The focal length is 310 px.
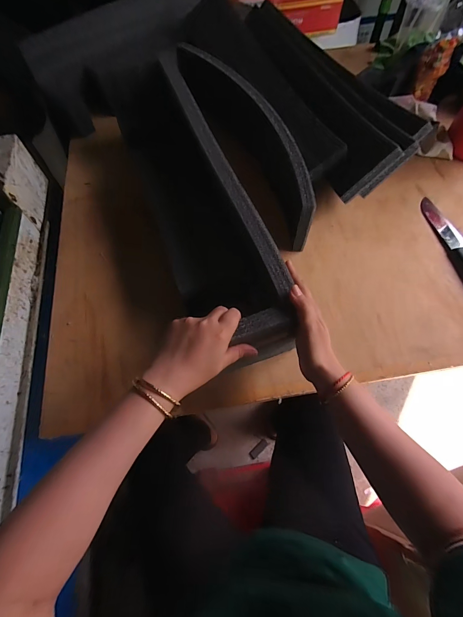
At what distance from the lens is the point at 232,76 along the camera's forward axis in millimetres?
640

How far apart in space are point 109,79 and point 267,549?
0.909 meters

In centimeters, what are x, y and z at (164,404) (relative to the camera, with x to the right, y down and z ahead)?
(-7.3, 10.3, 33.2)

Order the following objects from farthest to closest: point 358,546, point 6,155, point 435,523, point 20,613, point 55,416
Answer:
point 6,155 → point 358,546 → point 55,416 → point 435,523 → point 20,613

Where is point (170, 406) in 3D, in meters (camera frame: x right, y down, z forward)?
(-0.067, 0.107, 0.337)

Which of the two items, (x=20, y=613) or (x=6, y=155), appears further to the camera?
(x=6, y=155)

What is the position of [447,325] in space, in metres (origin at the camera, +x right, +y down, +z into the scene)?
(0.370, 0.029, 0.526)

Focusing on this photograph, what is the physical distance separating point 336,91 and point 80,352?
0.713 meters

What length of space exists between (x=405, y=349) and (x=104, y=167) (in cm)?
73.3

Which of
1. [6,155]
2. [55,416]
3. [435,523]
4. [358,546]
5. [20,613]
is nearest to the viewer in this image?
[20,613]

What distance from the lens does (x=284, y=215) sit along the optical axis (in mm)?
631

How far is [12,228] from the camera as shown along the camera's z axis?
0.593 m

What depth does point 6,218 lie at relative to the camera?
0.596 meters

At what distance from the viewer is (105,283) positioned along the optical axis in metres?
0.578

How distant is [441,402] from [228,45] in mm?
1422

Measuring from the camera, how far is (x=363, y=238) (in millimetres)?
608

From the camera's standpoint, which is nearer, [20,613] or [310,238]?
[20,613]

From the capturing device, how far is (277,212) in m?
0.643

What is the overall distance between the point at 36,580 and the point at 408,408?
138.8 centimetres

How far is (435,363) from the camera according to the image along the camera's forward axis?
1.632ft

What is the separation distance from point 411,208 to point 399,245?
9.7cm

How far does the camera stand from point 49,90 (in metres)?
0.717

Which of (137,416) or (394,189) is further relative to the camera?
(394,189)
